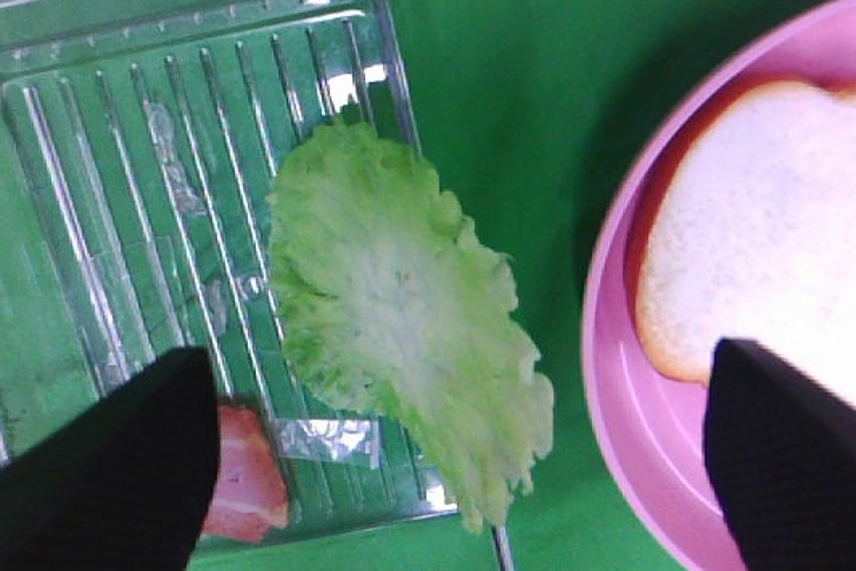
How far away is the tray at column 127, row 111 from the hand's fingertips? Looks like 17.0 cm.
